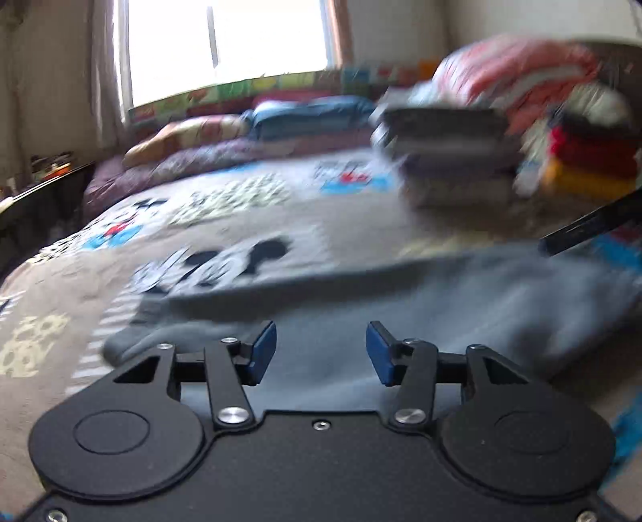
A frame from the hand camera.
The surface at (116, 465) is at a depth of 3.7 cm.
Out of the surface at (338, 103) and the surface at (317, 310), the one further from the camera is the surface at (338, 103).
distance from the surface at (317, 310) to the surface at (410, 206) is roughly 31.4 cm
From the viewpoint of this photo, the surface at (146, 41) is 111.7 cm away.
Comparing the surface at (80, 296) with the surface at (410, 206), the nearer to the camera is the surface at (80, 296).
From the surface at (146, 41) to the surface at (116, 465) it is 191.3 cm.
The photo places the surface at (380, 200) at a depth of 53.6 cm.
